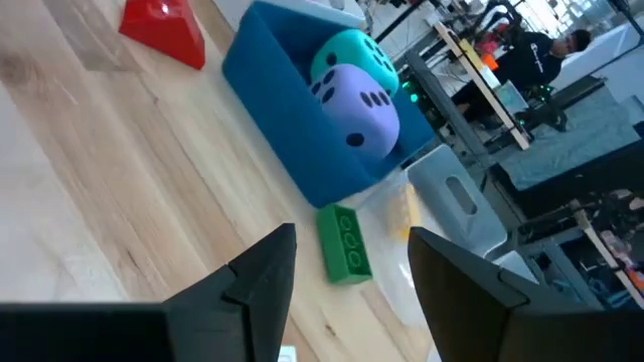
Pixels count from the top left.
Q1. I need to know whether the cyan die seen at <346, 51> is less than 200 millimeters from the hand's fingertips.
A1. nope

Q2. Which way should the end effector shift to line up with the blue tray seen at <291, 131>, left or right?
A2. Left, that's it.

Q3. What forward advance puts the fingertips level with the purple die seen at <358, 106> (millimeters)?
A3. Something like 189 millimeters.

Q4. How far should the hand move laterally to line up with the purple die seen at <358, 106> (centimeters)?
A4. About 2.1 centimeters right.

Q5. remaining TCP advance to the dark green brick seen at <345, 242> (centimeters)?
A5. Roughly 13.8 centimeters.

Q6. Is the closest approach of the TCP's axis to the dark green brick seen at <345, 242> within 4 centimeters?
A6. nope

